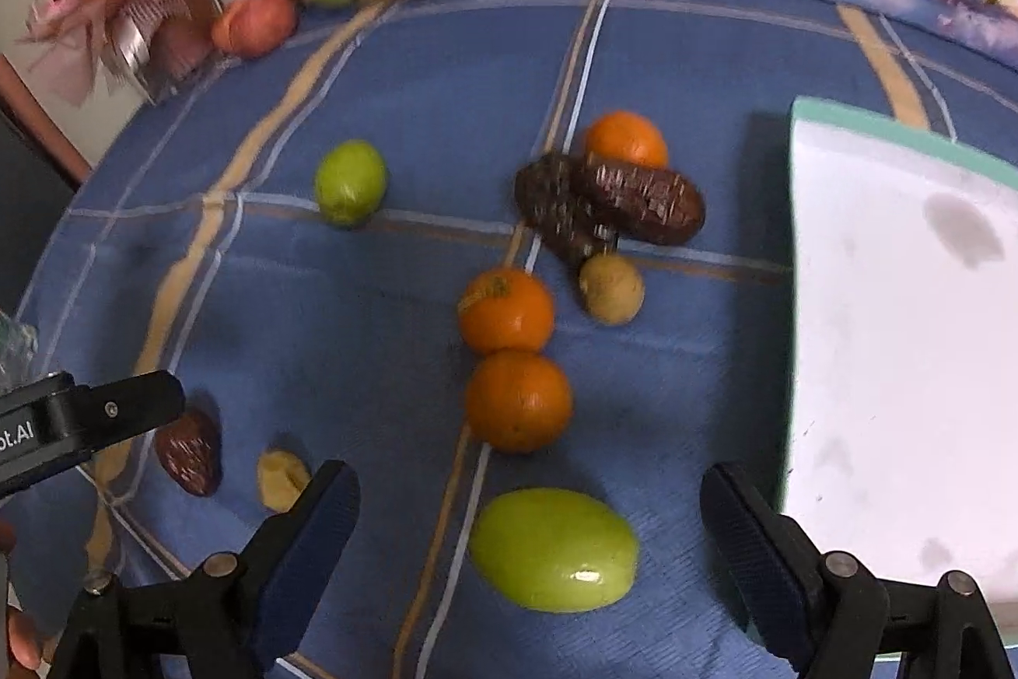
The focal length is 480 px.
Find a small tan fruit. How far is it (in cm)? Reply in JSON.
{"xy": [611, 287], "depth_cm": 16.6}
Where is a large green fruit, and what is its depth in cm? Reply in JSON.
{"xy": [554, 549], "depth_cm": 12.2}
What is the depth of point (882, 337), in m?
0.152
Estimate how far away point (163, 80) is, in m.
0.383
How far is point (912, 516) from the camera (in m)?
0.122
